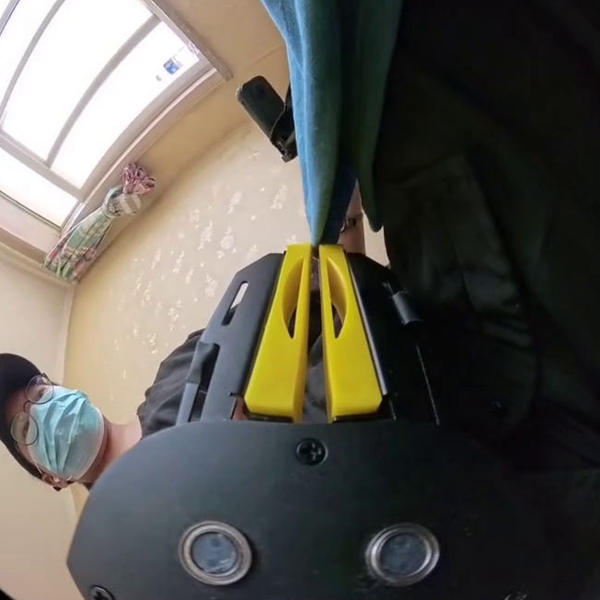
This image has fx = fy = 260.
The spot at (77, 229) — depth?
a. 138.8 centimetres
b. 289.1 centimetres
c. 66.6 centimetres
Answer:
a
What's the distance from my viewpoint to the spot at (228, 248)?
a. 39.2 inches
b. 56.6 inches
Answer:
a
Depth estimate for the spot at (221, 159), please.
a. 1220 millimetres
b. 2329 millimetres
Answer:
a
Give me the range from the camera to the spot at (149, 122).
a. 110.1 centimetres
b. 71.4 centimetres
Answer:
a
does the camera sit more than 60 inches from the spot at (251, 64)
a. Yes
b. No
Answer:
b
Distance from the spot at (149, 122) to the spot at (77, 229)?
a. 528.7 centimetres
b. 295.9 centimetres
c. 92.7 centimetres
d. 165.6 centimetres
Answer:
c
